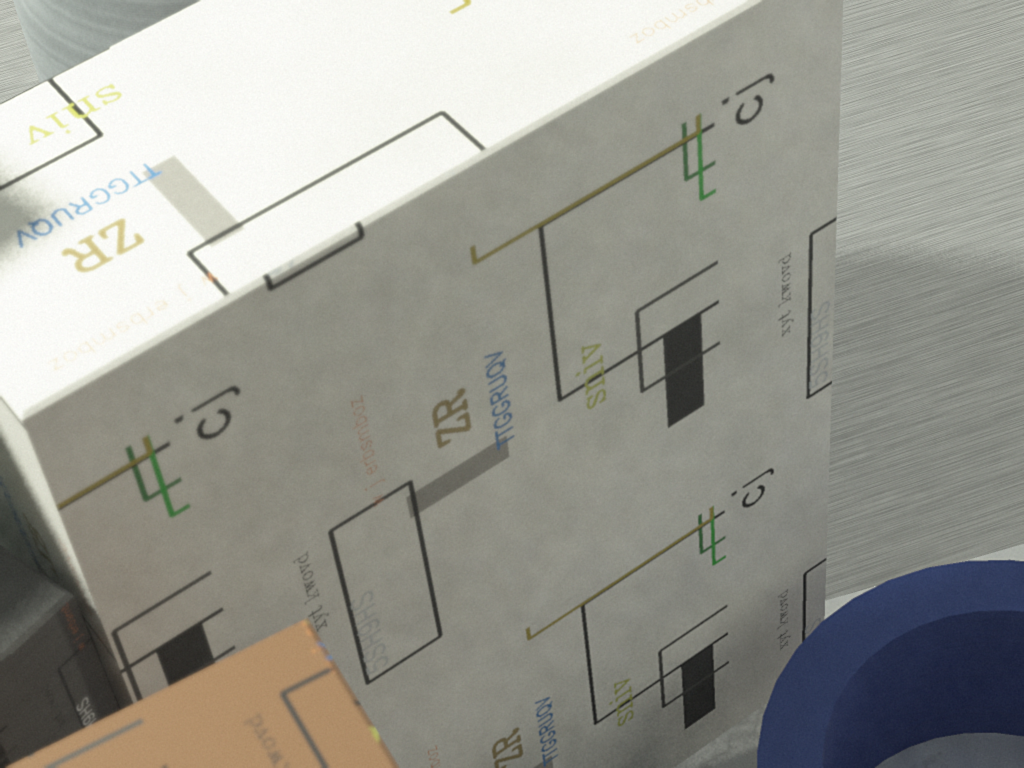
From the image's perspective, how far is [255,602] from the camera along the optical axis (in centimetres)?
37.4

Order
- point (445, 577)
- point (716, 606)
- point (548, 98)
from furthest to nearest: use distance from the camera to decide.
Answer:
point (716, 606), point (445, 577), point (548, 98)

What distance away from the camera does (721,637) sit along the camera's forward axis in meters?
0.483

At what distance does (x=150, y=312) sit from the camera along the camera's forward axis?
1.069 ft

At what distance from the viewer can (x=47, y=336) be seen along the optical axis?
12.78 inches

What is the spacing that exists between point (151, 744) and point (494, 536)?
124mm

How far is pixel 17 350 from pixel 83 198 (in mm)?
31

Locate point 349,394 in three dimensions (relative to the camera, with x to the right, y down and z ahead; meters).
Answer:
(-0.026, 0.002, 0.356)

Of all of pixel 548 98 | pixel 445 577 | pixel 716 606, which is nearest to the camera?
pixel 548 98

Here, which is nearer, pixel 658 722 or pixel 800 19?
pixel 800 19

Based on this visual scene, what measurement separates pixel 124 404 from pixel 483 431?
0.078 m

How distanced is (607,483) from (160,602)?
96 millimetres

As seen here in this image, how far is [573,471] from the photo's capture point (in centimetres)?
40.9

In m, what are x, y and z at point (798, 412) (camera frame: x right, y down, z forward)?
(0.057, 0.006, 0.446)

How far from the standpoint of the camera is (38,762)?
291 millimetres

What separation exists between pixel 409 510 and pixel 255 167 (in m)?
0.072

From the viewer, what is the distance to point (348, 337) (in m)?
0.348

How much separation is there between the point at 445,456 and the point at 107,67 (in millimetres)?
85

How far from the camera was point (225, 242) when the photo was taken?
1.096 ft

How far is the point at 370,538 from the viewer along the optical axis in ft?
1.258

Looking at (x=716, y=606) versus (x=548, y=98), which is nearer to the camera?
(x=548, y=98)

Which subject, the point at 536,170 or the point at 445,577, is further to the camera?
the point at 445,577

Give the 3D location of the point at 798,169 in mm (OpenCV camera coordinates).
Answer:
(50, -38, 395)
